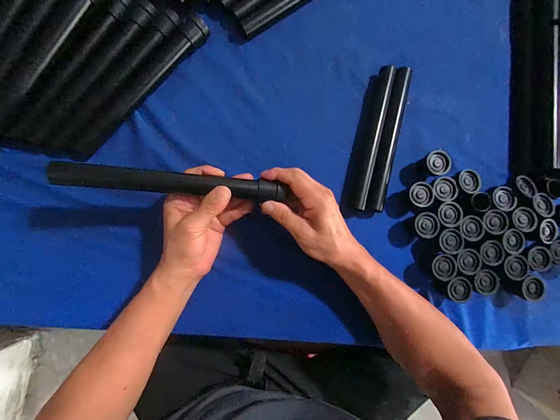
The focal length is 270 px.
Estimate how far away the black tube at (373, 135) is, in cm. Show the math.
Edge pixels: (383, 66), (352, 207)
Actual size ≈ 21.5 cm
Size in pixels = √((383 - 352)² + (207 - 66)²) = 144 px
Depth = focal length · actual size / size in pixels = 270 · 21.5 / 144 = 40.3 cm
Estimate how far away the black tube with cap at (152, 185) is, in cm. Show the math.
Edge pixels: (47, 172), (286, 192)
Actual size ≈ 27.8 cm
Size in pixels = √((286 - 47)² + (192 - 172)²) = 240 px
Depth = focal length · actual size / size in pixels = 270 · 27.8 / 240 = 31.3 cm
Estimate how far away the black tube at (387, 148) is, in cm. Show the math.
Edge pixels: (405, 66), (374, 210)
Actual size ≈ 22.0 cm
Size in pixels = √((405 - 374)² + (210 - 66)²) = 147 px
Depth = focal length · actual size / size in pixels = 270 · 22.0 / 147 = 40.4 cm
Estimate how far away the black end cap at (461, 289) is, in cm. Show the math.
Edge pixels: (459, 276), (459, 302)
Actual size ≈ 3.7 cm
Size in pixels = 302 - 276 = 26 px
Depth = focal length · actual size / size in pixels = 270 · 3.7 / 26 = 38.4 cm
